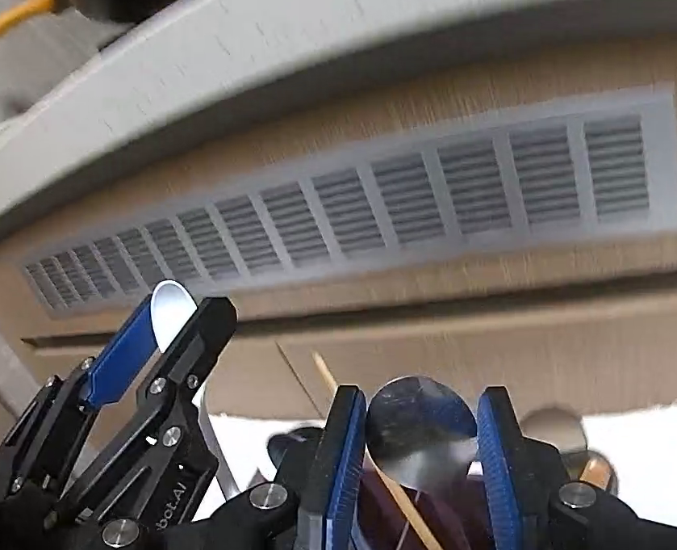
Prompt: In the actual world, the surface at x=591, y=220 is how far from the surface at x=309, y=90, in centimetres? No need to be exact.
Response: 16 centimetres

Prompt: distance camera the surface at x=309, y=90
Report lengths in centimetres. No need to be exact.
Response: 25 centimetres

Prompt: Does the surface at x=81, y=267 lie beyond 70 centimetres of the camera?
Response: no

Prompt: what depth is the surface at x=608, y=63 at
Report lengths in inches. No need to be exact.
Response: 7 inches

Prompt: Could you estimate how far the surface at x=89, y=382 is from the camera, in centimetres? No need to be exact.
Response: 20 centimetres

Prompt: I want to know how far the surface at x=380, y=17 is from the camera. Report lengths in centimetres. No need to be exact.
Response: 19 centimetres

